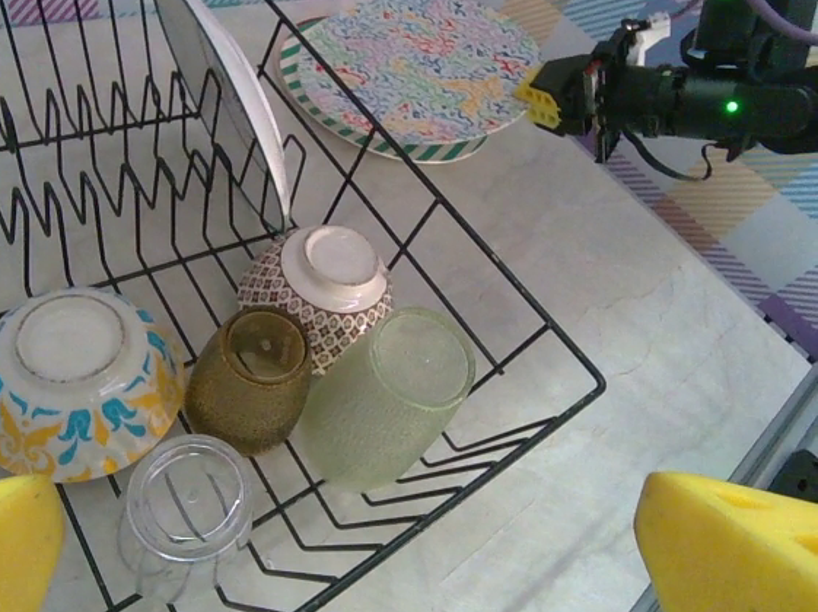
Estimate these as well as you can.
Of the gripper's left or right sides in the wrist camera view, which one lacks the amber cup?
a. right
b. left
a
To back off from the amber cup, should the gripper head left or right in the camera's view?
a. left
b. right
b
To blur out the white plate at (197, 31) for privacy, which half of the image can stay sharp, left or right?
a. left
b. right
b
